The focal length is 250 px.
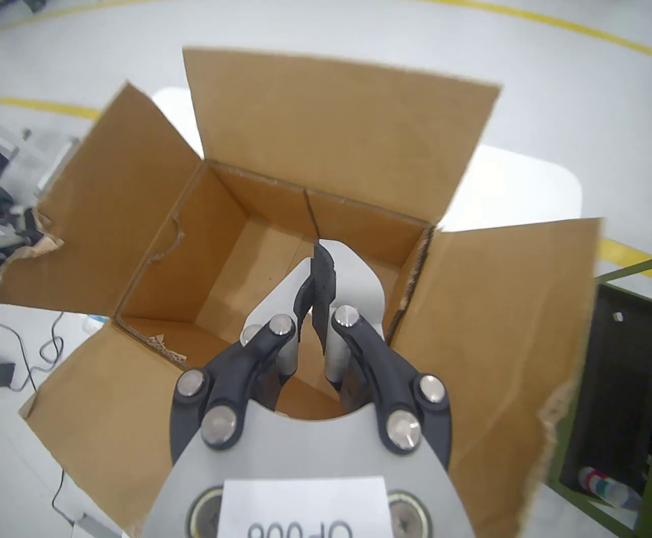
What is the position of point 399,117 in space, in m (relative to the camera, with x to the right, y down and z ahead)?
(0.070, -0.121, 0.198)

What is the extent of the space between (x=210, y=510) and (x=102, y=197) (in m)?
0.291

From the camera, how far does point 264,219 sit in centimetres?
44.5

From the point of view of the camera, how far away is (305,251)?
0.438 m

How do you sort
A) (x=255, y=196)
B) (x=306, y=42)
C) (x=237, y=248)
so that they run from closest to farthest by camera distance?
1. (x=255, y=196)
2. (x=237, y=248)
3. (x=306, y=42)

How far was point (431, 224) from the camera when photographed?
0.826 ft

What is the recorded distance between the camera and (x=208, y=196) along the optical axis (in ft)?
1.171

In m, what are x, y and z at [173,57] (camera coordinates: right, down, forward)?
(-1.042, -1.494, 1.671)

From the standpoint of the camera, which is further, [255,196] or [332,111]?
[255,196]

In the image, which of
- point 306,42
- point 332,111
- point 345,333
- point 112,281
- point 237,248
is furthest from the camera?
point 306,42

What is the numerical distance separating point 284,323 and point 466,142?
20.3 cm

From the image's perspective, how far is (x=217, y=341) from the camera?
1.285 ft

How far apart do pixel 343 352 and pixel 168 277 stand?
1.095 ft

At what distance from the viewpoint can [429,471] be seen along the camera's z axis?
5.0 centimetres

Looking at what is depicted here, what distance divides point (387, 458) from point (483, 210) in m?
0.464

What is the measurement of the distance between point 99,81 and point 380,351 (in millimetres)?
2693

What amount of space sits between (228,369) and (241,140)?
0.933 ft

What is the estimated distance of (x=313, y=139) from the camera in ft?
0.815

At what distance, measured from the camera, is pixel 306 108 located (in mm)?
229

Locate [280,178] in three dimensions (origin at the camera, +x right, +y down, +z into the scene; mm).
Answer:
(-46, -103, 302)

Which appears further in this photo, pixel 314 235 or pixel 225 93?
pixel 314 235

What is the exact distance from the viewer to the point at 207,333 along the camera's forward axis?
40.0cm

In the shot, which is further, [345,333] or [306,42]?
[306,42]
